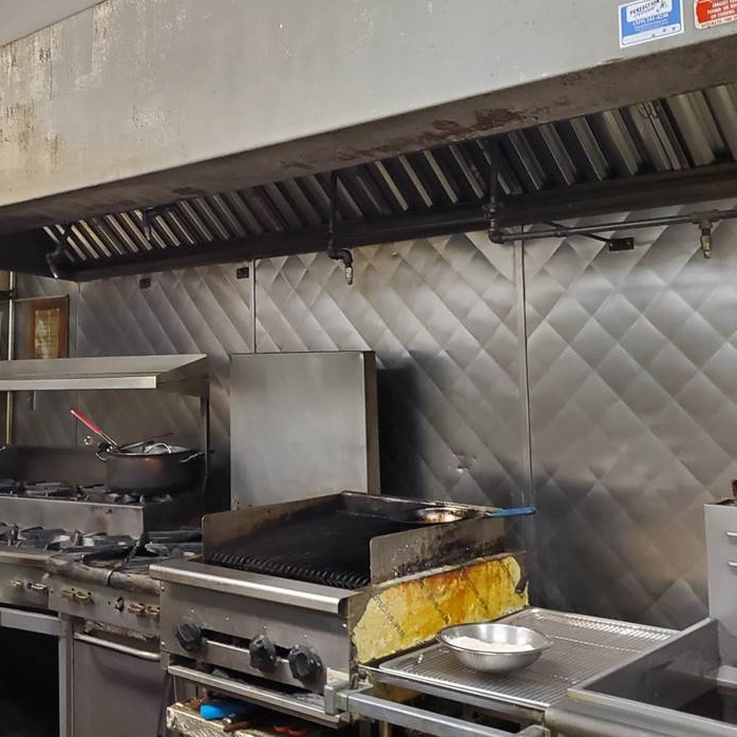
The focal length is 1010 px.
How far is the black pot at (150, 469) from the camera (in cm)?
350.0
